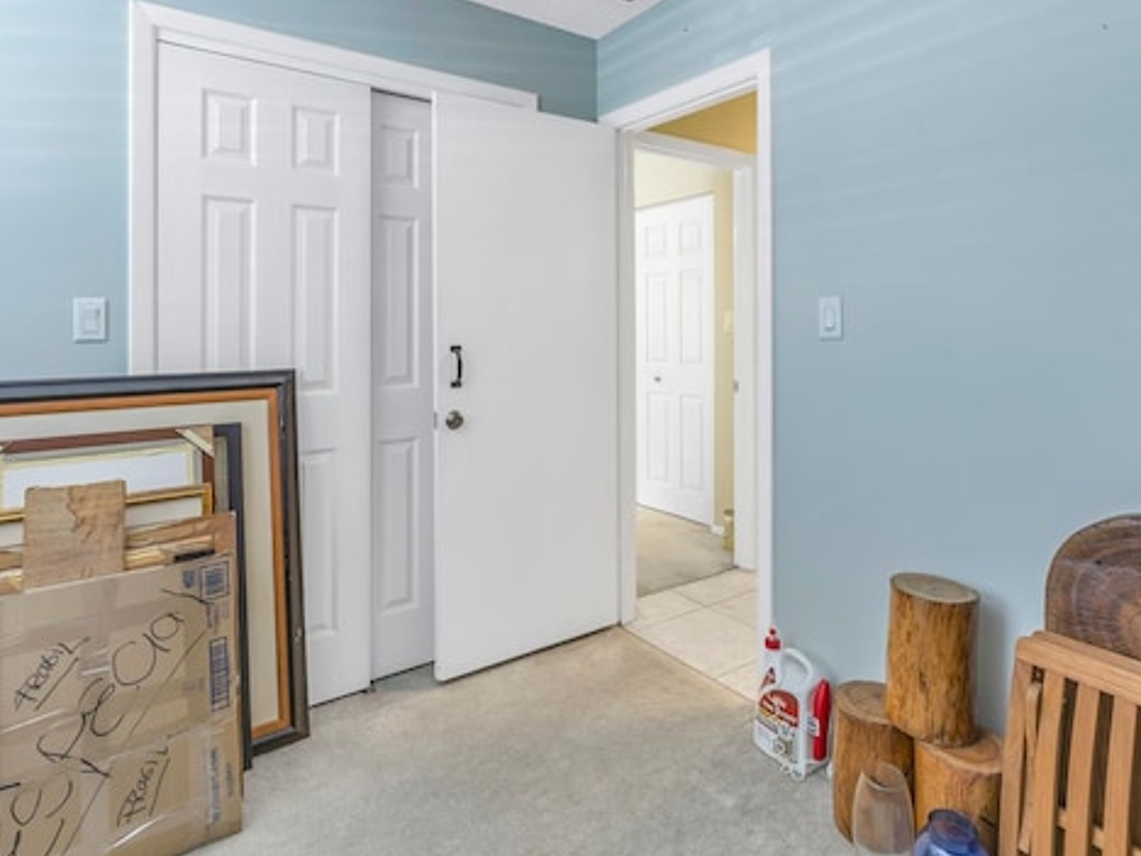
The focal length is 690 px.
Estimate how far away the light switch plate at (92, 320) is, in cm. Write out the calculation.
Edge pixels: (89, 296), (89, 343)
True span ≈ 13.1 cm
Span in pixels = 343 − 296 = 47 px
Depth = focal length × true span / span in pixels = 690 × 13.1 / 47 = 192.3 cm
